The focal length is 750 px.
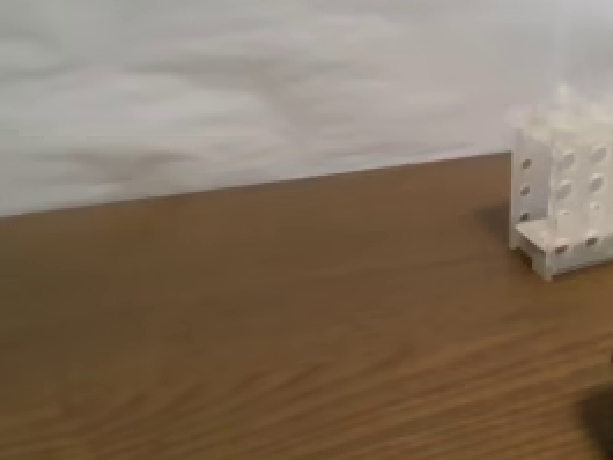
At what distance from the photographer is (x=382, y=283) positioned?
48.6 cm

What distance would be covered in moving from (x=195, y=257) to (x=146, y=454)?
7.75 inches

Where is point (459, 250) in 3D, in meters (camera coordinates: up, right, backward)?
(-0.015, 0.107, -0.512)

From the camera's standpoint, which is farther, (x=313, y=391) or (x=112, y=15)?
(x=112, y=15)

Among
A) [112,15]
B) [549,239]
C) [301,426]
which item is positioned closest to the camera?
[301,426]

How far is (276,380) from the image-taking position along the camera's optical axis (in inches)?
16.17

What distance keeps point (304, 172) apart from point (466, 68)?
16.1 centimetres

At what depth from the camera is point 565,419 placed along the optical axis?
0.354 m

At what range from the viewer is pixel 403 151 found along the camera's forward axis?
25.38 inches

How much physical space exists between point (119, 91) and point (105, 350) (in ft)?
0.764

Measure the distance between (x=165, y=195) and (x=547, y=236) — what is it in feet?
1.073

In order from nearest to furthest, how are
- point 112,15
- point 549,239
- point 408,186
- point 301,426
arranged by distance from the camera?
point 301,426 < point 549,239 < point 112,15 < point 408,186

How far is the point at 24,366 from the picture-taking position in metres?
0.448

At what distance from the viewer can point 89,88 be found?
60.0 centimetres

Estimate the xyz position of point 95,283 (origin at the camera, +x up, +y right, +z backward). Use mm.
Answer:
(-37, -142, -526)

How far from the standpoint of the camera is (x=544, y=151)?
0.453 metres

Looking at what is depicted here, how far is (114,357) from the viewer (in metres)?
0.447

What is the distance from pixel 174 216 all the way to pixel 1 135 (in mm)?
147

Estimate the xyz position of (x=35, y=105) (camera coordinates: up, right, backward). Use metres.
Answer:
(0.095, -0.206, -0.602)

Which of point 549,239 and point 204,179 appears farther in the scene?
point 204,179

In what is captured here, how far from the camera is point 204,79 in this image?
604 millimetres

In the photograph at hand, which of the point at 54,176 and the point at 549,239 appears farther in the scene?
the point at 54,176

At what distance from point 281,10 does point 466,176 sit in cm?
19.8
